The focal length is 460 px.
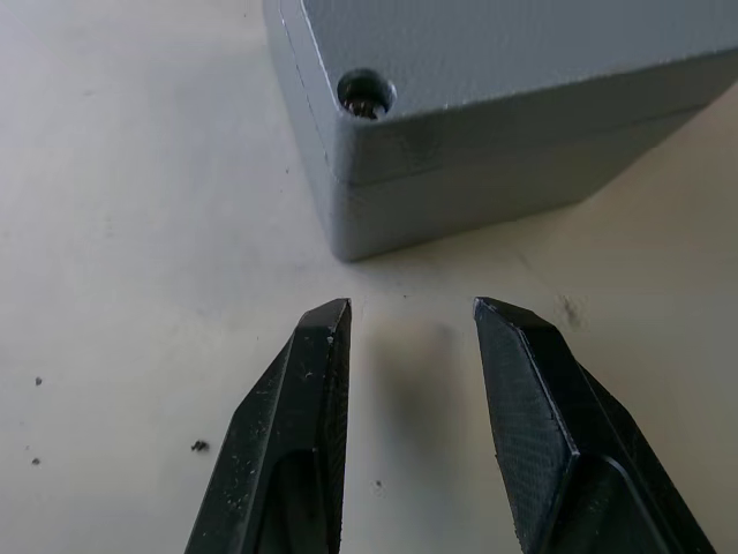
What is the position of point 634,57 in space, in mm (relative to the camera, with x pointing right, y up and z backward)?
(40, 33, -68)

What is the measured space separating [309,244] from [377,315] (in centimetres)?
2.6

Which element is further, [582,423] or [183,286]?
[183,286]

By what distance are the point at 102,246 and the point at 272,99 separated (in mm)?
60

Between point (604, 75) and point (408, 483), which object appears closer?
point (604, 75)

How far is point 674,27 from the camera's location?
0.07 metres

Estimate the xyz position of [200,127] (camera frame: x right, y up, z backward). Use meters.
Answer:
(-0.047, 0.041, -0.125)

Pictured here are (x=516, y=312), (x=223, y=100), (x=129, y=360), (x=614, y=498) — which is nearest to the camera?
(x=614, y=498)

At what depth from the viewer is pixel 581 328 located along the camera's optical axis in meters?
0.11

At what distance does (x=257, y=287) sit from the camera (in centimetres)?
11.3

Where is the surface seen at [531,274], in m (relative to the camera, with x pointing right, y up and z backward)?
(0.042, 0.000, -0.118)

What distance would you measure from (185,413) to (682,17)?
0.395 feet

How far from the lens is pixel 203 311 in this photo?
4.34 inches

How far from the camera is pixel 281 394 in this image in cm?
6.5

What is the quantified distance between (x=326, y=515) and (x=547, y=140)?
2.80 inches

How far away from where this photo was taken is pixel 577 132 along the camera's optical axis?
8.1cm

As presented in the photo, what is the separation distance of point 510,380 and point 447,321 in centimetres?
3.6

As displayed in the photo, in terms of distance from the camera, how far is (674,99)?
0.08 metres

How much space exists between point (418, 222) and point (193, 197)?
61 millimetres

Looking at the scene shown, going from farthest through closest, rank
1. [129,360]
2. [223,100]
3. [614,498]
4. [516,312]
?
[223,100]
[129,360]
[516,312]
[614,498]

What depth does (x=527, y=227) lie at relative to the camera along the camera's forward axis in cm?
12.2

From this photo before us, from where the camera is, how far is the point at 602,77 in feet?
0.22
